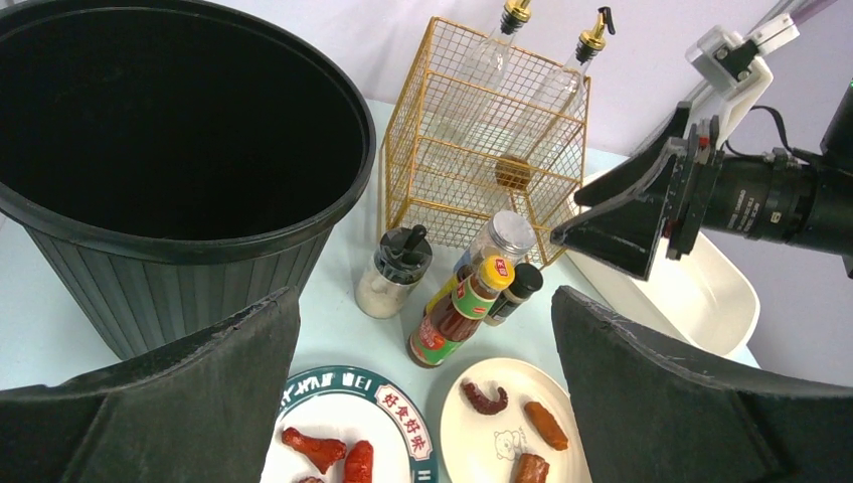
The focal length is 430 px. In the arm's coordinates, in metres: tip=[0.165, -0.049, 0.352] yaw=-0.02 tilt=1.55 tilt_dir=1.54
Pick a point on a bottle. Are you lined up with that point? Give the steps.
Bottle: pixel (449, 326)
Going straight down, the gripper lands at: (294, 479)
Error right in the picture ≈ 0.122 m
Error up in the picture ≈ 0.137 m
Picture right, in the arm's axes = (cos(yaw), sin(yaw)) = (cos(-0.02), sin(-0.02)) = (1.000, -0.020)
Picture up, in the arm's axes = (-sin(yaw), cos(yaw)) = (0.020, 1.000)
Move = error right × picture right + error up × picture up = 0.122 × (1.000, -0.020) + 0.137 × (0.020, 1.000) = (0.125, 0.135) m
Target = tip + move = (0.165, -0.049) + (0.125, 0.135) = (0.290, 0.086) m
Length of the move = √(0.125² + 0.135²) = 0.184 m
Lined up (within 0.02 m)? 0.184 ≥ 0.02, so no
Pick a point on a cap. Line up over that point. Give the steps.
Cap: pixel (496, 267)
Going straight down, the gripper lands at: (294, 479)
Error right in the picture ≈ 0.132 m
Error up in the picture ≈ 0.155 m
Picture right, in the arm's axes = (cos(yaw), sin(yaw)) = (cos(-0.02), sin(-0.02)) = (1.000, -0.020)
Picture up, in the arm's axes = (-sin(yaw), cos(yaw)) = (0.020, 1.000)
Move = error right × picture right + error up × picture up = 0.132 × (1.000, -0.020) + 0.155 × (0.020, 1.000) = (0.135, 0.152) m
Target = tip + move = (0.165, -0.049) + (0.135, 0.152) = (0.300, 0.103) m
Length of the move = √(0.135² + 0.152²) = 0.203 m
Lined up to begin with (within 0.02 m)? 0.203 ≥ 0.02, so no
